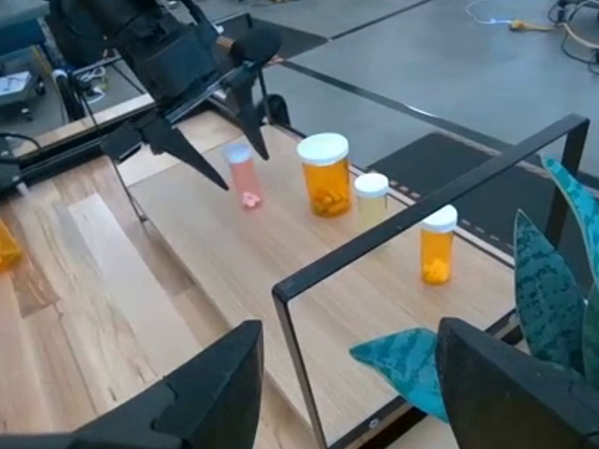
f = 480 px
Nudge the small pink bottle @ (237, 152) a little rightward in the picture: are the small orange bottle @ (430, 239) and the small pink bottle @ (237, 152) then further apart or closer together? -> closer together
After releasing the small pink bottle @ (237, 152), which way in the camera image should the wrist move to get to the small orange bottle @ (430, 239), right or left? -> right
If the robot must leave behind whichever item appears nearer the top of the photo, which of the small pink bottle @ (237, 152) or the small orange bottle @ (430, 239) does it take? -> the small orange bottle
